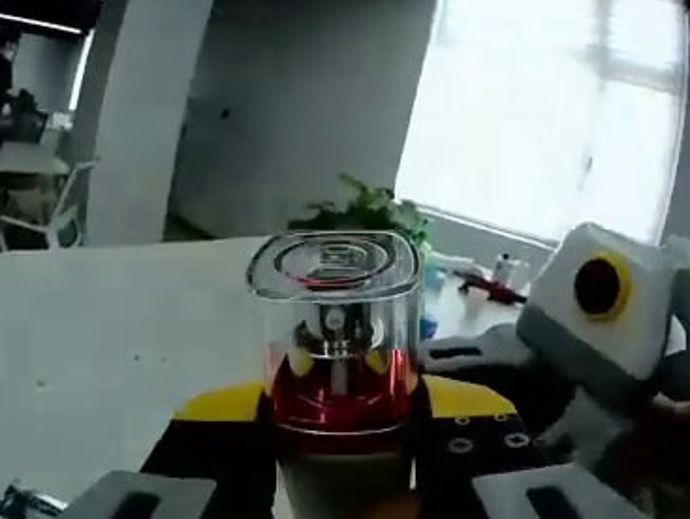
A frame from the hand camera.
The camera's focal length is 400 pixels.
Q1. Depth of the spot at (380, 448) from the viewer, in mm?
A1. The depth is 92 millimeters.

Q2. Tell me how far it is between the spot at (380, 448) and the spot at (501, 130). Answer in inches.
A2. About 99.0 inches.

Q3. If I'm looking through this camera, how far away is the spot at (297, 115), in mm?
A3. The depth is 3033 millimeters.

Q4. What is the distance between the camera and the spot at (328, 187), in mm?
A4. I'd say 2952 millimeters.

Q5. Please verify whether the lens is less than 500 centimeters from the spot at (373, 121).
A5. Yep

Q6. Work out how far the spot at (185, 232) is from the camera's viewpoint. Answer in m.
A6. 3.673 meters or so.

